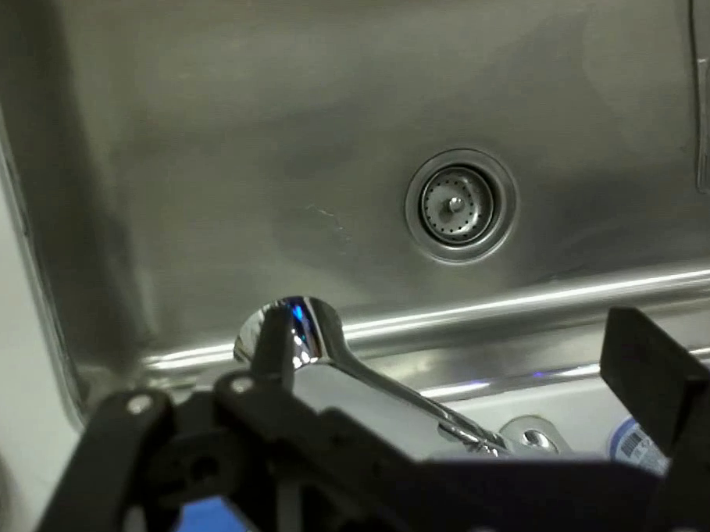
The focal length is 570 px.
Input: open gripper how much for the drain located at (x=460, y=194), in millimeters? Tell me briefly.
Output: The breadth of the drain located at (x=460, y=194) is about 114 millimeters.
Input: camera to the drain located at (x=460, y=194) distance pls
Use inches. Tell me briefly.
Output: The distance from the camera to the drain located at (x=460, y=194) is 23.1 inches.
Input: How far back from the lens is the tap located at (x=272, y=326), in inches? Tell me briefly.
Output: In this image, the depth of the tap located at (x=272, y=326) is roughly 5.6 inches.
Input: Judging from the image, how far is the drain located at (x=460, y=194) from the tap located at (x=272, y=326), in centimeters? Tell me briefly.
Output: Between the drain located at (x=460, y=194) and the tap located at (x=272, y=326), the distance is 47.6 centimeters.
